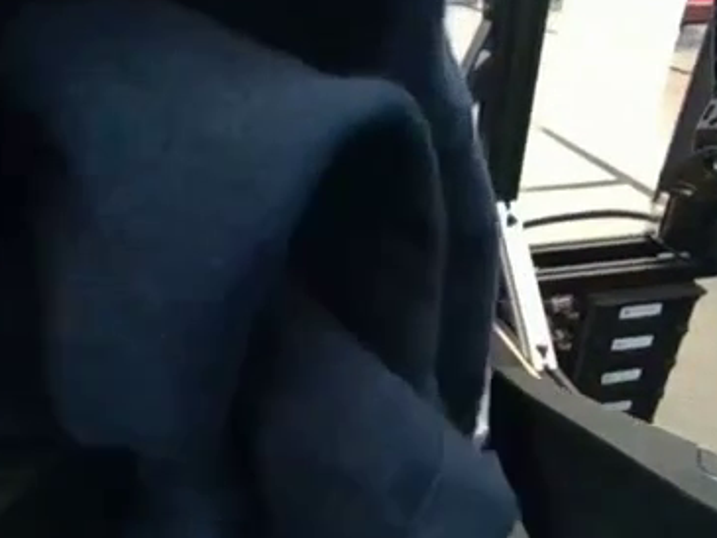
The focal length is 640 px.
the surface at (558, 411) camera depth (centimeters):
9.0
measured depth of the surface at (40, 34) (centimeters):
7.0
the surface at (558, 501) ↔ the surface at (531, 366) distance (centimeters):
49.3
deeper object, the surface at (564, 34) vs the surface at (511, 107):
surface at (564, 34)
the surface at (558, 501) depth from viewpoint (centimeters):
8.9
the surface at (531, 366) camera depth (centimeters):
56.6
